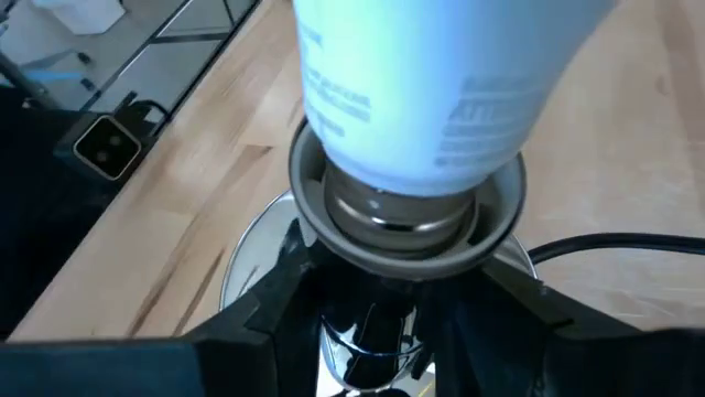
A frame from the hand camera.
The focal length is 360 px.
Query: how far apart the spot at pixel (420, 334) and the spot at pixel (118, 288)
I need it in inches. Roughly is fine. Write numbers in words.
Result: Eleven inches.
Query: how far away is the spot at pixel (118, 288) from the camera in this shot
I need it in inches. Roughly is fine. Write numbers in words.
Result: Eleven inches.
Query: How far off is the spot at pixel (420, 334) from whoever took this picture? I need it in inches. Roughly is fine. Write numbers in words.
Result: Three inches.
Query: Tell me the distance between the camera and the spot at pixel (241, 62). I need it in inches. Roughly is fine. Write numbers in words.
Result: Seventeen inches.
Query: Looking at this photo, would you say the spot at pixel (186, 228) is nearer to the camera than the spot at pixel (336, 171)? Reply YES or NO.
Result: NO.
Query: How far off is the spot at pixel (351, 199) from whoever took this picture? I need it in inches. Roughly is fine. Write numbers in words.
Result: Three inches.
